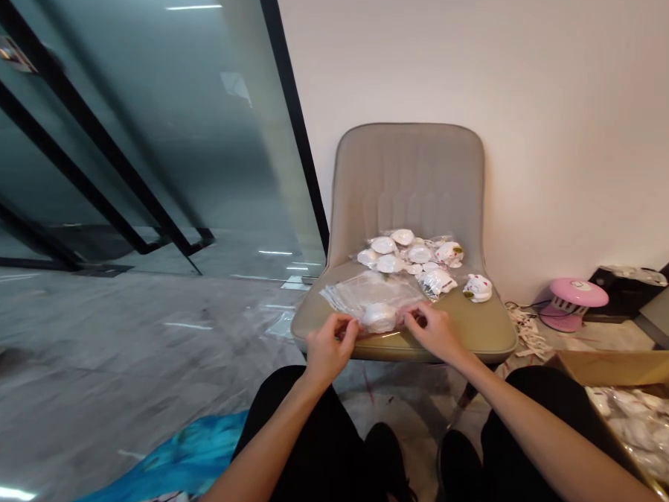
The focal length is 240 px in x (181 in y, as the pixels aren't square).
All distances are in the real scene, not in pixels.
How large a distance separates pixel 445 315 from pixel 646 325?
45.07 inches

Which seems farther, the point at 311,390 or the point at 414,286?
the point at 414,286

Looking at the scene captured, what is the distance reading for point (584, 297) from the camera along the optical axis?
0.67 m

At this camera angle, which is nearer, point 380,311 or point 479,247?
point 380,311

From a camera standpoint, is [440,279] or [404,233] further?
[404,233]

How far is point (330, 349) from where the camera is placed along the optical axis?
0.38 meters

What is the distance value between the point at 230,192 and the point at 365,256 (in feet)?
4.11

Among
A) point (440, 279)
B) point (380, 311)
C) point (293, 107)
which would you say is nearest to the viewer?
point (380, 311)

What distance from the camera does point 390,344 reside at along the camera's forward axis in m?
0.44

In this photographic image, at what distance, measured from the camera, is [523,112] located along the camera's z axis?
2.107 feet

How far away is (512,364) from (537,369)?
51.0 cm

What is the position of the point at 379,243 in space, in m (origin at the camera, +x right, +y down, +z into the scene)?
(0.125, -0.028, 0.630)

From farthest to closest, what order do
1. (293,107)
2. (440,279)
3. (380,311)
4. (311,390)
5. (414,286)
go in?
(293,107), (414,286), (440,279), (380,311), (311,390)

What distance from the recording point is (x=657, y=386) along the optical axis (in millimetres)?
526

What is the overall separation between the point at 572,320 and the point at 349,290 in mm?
956

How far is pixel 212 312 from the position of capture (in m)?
1.28

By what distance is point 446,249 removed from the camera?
57.3 cm

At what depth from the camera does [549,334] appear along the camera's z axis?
80.4 centimetres

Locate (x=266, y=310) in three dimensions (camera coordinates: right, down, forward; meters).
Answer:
(-0.292, 0.365, 1.239)

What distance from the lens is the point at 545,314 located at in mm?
851

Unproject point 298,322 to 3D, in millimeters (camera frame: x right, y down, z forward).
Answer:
(-67, 202, 549)

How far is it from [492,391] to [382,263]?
1.288 ft

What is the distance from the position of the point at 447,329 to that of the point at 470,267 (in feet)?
1.02
